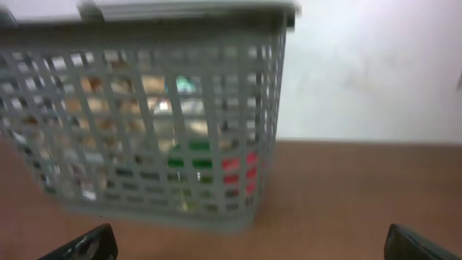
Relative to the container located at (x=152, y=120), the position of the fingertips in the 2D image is lower.
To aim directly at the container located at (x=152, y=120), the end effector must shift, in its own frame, down.
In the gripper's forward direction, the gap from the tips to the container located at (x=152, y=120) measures 18.6 cm.
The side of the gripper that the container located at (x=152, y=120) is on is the left.
